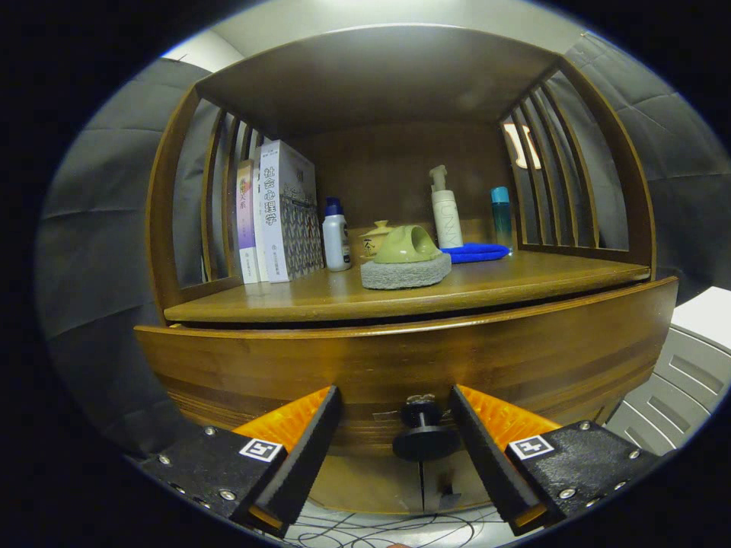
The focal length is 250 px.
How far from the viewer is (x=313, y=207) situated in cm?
48.4

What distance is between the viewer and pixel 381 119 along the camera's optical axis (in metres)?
0.466

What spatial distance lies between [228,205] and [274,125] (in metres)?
0.249

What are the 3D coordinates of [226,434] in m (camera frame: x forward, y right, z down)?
(0.070, -0.061, 0.075)

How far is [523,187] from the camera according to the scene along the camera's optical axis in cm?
44.4

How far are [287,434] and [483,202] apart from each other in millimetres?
630

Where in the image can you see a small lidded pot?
[377, 237]

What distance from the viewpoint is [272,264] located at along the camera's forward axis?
1.168 feet

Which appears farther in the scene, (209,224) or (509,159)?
(509,159)

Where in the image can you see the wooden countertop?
[509,277]

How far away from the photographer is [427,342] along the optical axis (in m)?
0.132

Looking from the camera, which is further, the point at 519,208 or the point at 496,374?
the point at 519,208

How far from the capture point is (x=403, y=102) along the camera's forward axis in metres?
0.388

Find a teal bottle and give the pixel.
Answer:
(500, 215)

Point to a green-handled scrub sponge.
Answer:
(406, 258)

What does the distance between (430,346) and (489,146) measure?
633 mm

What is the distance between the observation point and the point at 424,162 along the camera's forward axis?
0.549 metres

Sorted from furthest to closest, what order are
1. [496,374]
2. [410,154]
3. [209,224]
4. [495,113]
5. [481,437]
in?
[410,154]
[495,113]
[209,224]
[496,374]
[481,437]

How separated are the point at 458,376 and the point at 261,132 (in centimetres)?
60.5

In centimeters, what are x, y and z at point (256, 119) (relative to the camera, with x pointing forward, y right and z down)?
(37.4, -23.1, -35.6)

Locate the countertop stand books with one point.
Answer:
[279,213]

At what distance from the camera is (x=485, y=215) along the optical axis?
546 mm

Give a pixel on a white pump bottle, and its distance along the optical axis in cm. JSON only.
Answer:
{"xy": [445, 209], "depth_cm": 44.6}
